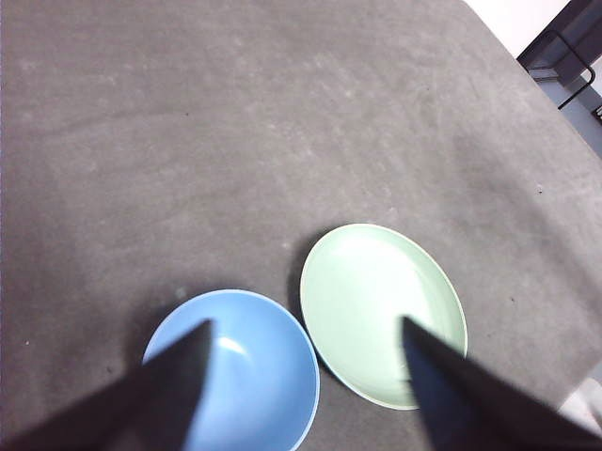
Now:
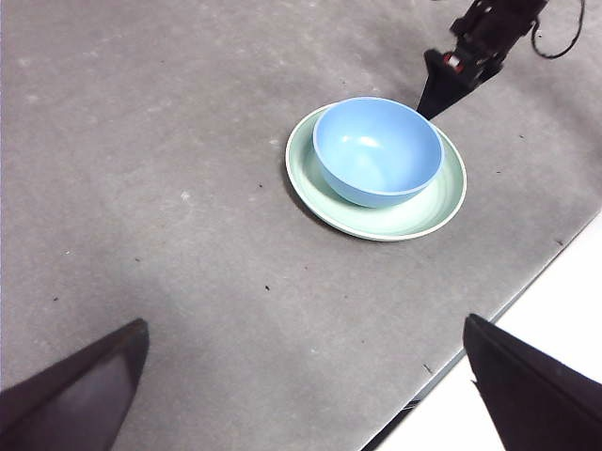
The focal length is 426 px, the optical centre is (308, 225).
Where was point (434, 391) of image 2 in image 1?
out of view
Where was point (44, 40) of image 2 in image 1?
[57, 45]
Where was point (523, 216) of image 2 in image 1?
hidden
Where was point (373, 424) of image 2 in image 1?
out of view
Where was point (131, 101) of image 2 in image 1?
[143, 155]
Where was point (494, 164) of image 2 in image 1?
[486, 326]
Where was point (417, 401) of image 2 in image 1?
out of view
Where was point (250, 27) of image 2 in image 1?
[285, 101]
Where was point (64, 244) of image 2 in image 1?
[26, 331]
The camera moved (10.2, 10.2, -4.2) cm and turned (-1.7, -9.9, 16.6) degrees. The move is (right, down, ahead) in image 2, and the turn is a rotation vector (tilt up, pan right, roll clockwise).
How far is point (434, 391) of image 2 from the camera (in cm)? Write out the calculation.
Same point in image 1: out of view, so can't triangulate
Depth by eye: about 36.1 cm
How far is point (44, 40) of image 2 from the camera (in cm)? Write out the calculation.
Same point in image 1: (57, 45)
Lens distortion: small
With the camera's turn undone = (57, 45) rotated by (1.7, 9.9, -16.6) degrees = (107, 110)
Parallax in y = 110 - 40 = 70 px
Pixels from centre = 110 - 225 = -115 px
Depth = (focal length * move down - pixels from centre * move ahead) / parallax = (426 * 10.2 - (-115) * (-4.2)) / 70 = (4345.2 - 483) / 70 = 3862.2 / 70 = 55.2 cm
